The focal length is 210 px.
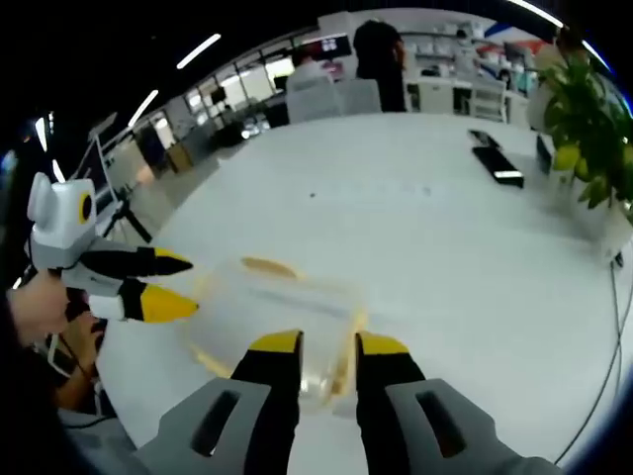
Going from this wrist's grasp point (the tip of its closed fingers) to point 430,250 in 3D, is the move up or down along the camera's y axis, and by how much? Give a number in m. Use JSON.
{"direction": "up", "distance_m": 0.041}

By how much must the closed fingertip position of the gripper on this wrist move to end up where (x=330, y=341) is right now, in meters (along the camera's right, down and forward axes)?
(-0.006, 0.051, 0.074)

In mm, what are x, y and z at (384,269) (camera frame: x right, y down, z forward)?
(71, 36, 248)

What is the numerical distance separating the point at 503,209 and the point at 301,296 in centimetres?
35.3

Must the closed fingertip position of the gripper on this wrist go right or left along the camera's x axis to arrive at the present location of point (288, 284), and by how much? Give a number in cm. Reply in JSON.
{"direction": "left", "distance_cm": 6.0}

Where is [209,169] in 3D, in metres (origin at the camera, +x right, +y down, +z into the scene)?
(-2.116, -1.280, 3.249)

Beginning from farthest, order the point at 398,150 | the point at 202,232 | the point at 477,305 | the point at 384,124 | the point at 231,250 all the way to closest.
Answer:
the point at 384,124 > the point at 398,150 > the point at 202,232 > the point at 231,250 > the point at 477,305

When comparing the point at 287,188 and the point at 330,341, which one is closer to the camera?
the point at 330,341

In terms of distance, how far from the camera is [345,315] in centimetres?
21.9

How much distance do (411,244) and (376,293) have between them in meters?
0.085

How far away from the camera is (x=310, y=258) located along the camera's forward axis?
288 millimetres

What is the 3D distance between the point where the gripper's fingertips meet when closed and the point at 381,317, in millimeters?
98

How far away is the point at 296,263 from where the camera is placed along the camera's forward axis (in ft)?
0.944

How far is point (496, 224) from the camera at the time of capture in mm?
244

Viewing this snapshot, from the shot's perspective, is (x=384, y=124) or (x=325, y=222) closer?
(x=325, y=222)

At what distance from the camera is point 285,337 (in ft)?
0.327

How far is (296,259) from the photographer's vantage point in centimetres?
29.2

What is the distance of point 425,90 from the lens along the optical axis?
190.0 centimetres

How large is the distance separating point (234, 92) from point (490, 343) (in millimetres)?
5650

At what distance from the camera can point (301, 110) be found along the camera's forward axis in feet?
2.916

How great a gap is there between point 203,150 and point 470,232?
5.194 metres

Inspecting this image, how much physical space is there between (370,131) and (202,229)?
0.555 meters

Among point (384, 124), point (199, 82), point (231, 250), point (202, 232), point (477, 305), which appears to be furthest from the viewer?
point (199, 82)

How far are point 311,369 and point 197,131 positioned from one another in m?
5.272

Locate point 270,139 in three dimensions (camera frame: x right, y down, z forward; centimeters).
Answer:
(-23.4, -42.9, 79.8)

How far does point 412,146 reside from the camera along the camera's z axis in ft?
1.501

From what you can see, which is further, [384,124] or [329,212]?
[384,124]
